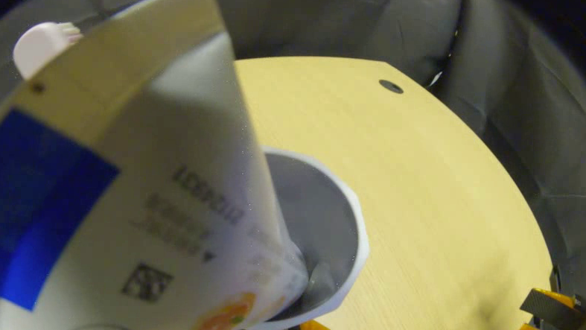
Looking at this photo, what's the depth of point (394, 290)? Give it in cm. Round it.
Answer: The depth is 16 centimetres.
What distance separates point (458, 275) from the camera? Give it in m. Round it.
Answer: 0.19 metres, roughly.
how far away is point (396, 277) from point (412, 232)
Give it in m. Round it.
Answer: Looks like 0.06 metres.
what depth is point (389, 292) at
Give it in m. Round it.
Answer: Looks like 0.16 metres.
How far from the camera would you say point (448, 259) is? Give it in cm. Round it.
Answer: I'd estimate 19 centimetres.
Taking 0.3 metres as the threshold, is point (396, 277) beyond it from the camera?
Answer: No
